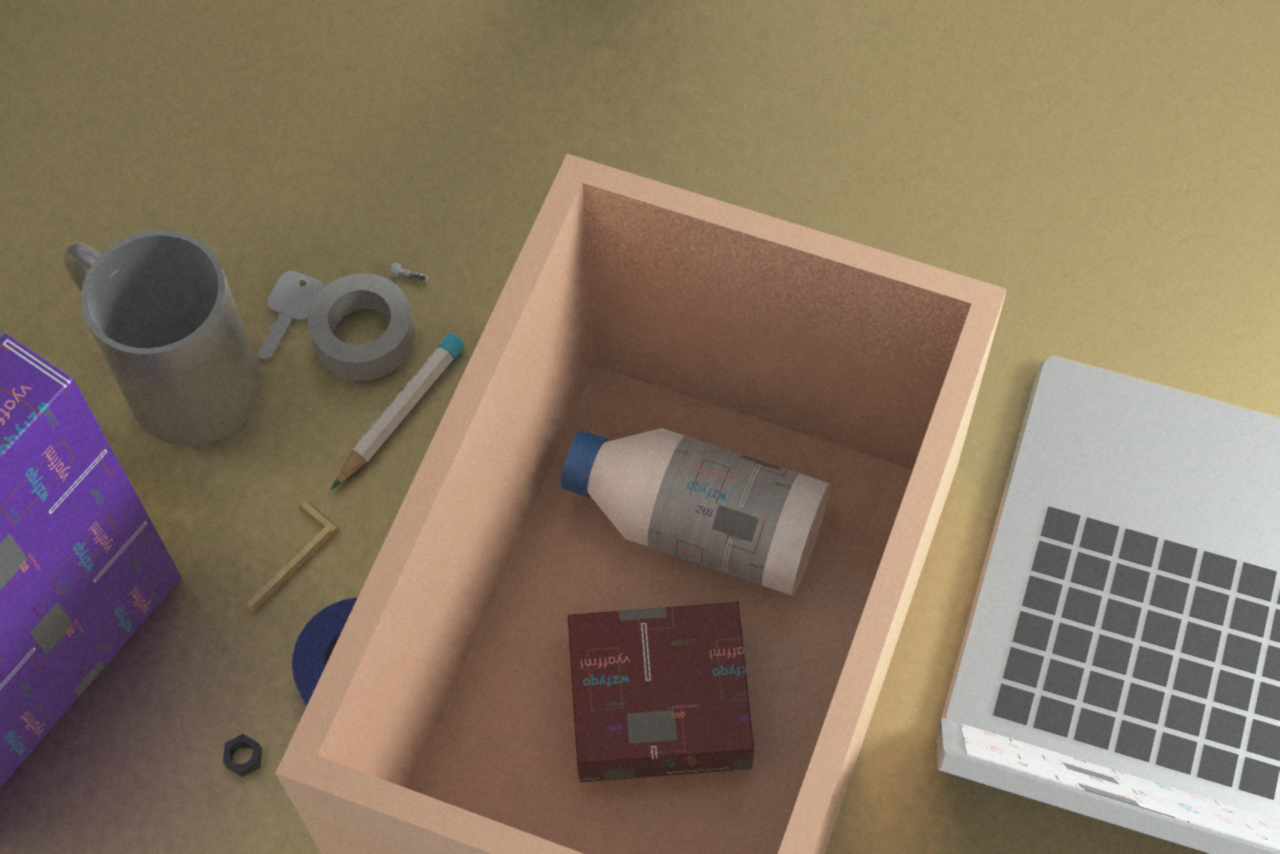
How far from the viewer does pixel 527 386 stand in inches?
36.42

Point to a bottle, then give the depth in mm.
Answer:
[702,503], 958 mm

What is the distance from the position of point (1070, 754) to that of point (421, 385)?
363 millimetres

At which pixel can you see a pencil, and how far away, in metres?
(401,406), 1.035 metres

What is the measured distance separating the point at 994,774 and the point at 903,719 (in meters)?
0.202

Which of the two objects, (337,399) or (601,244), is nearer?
(601,244)

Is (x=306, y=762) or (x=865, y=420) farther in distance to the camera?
(x=865, y=420)

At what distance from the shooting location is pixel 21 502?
0.840 meters

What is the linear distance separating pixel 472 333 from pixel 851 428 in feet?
0.666

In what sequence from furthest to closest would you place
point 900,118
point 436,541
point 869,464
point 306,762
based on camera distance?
point 900,118 > point 869,464 > point 436,541 > point 306,762

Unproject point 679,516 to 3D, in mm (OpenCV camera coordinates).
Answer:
(18, 41, 960)

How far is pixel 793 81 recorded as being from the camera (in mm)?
1134

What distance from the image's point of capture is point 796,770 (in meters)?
0.955

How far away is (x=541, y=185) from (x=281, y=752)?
334 mm

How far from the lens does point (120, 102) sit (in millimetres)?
1134

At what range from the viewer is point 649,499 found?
3.157ft

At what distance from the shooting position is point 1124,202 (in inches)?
43.12

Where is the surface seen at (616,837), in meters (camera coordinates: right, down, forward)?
(-0.011, 0.186, 0.942)

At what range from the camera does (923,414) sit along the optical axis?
3.185ft
